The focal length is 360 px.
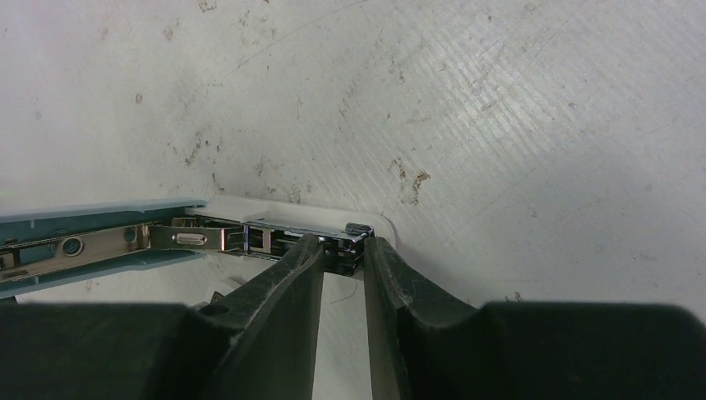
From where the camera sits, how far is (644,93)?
11.8 centimetres

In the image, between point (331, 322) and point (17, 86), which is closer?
point (331, 322)

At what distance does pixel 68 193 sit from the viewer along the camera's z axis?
27.3 cm

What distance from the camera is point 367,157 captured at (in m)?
0.16

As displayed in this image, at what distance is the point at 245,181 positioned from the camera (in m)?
0.20

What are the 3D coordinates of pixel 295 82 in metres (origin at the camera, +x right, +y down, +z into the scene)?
(-0.027, -0.057, 0.178)

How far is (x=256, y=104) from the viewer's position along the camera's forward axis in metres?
0.19

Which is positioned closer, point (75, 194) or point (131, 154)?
point (131, 154)

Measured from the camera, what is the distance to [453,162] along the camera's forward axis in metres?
0.15

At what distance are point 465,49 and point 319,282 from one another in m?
0.11

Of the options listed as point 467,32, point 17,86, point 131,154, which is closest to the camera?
point 467,32

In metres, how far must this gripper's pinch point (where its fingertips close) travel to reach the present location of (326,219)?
0.03

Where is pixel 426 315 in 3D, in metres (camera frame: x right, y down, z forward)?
(0.015, 0.022, 0.070)

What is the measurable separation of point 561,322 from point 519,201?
4.47 inches

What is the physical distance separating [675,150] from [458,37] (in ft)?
0.27

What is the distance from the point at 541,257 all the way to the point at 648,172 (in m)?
0.04

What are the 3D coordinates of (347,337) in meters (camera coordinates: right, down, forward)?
(-0.001, 0.066, 0.172)

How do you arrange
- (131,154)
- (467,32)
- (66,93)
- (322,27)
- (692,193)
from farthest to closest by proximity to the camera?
(66,93)
(131,154)
(322,27)
(467,32)
(692,193)

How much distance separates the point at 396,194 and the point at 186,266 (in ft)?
0.46

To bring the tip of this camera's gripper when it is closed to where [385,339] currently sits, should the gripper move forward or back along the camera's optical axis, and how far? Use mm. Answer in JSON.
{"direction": "back", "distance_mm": 72}

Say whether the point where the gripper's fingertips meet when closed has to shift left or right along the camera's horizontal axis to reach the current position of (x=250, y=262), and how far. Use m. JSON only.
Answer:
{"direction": "left", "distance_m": 0.051}

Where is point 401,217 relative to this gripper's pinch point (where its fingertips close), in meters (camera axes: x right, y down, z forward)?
(0.025, -0.011, 0.008)

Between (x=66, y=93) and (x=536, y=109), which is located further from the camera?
(x=66, y=93)

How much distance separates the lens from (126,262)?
143 mm

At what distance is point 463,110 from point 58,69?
0.30 meters

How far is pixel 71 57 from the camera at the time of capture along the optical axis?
263mm

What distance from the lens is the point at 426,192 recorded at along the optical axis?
0.15 m
